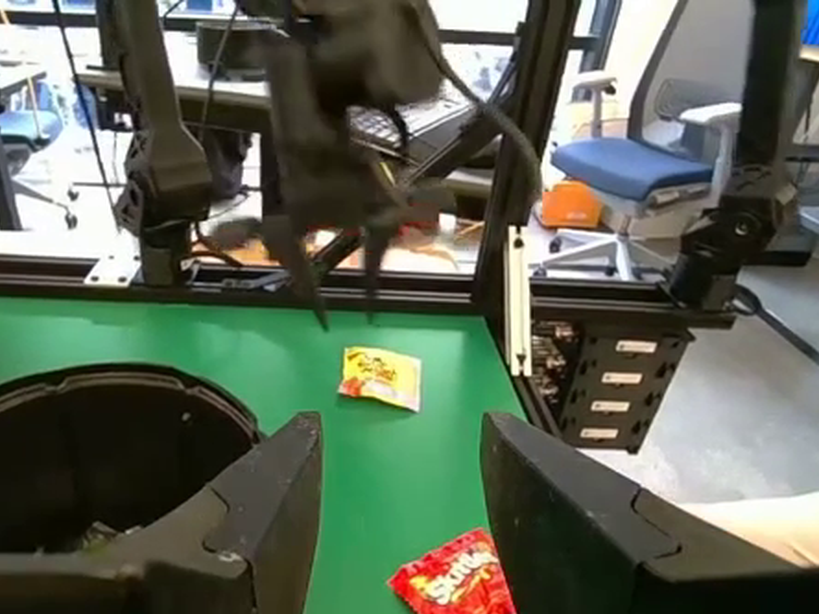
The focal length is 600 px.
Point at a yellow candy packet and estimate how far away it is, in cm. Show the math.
Pixel: (380, 371)
Endpoints: (344, 368), (420, 385)
Size in pixels = sqrt((420 - 344)^2 + (385 - 368)^2) = 78 px
Actual size: about 7.0 cm
Distance from the camera = focal length * actual size / size in pixels = 600 * 7.0 / 78 = 53.8 cm
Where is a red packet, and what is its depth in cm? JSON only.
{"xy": [451, 583], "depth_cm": 36.4}
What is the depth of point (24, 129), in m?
2.249
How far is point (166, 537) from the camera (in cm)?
6.3
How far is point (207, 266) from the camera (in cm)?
68.8
